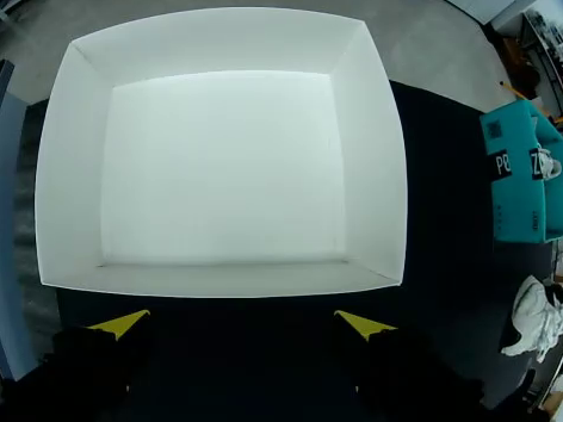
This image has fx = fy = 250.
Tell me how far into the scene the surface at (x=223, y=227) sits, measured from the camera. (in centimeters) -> About 33.8 centimeters.
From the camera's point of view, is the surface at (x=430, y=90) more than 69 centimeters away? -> Nope.
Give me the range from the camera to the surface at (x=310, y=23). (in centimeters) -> About 24.7 centimeters.
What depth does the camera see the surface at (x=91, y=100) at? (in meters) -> About 0.260 meters.
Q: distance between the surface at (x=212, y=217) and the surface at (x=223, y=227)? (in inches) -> About 0.8 inches.
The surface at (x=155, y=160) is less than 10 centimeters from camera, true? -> Nope.
